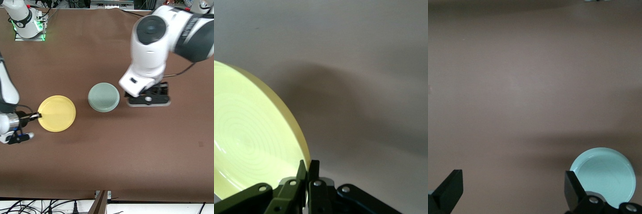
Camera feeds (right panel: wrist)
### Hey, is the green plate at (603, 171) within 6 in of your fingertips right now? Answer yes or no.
no

